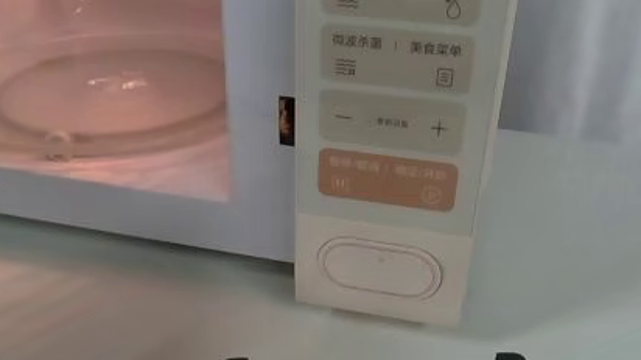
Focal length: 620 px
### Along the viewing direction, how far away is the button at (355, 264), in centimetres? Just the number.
28.2

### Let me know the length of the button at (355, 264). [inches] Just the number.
2.2

